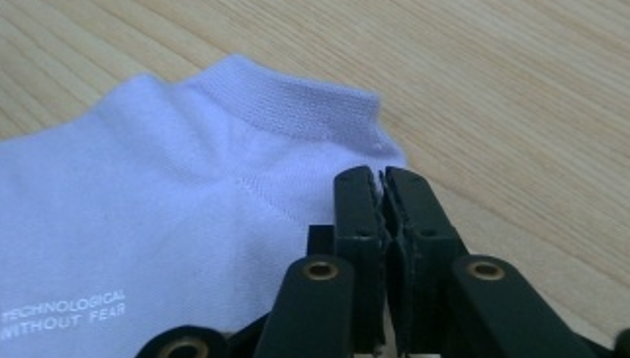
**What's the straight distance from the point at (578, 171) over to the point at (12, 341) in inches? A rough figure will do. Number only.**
6

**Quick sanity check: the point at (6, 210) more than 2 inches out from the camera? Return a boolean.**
True

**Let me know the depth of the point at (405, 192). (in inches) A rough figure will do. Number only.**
3

